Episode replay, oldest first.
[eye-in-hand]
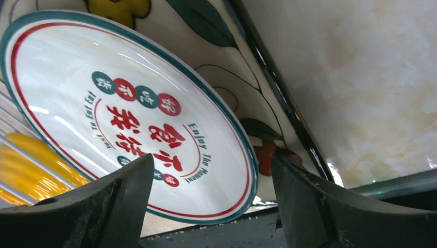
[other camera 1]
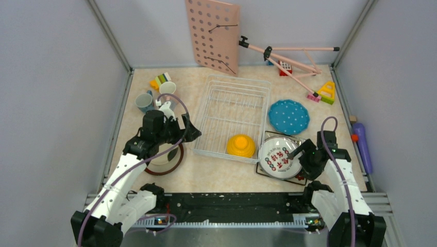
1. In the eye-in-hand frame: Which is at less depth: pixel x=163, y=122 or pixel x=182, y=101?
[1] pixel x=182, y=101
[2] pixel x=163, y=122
1
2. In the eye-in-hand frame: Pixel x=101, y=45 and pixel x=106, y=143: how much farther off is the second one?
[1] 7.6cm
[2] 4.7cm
1
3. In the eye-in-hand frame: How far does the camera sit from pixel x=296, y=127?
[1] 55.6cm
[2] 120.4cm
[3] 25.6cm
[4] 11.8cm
4
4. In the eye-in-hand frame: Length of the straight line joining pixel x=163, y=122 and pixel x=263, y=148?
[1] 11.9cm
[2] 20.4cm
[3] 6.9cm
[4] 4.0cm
3
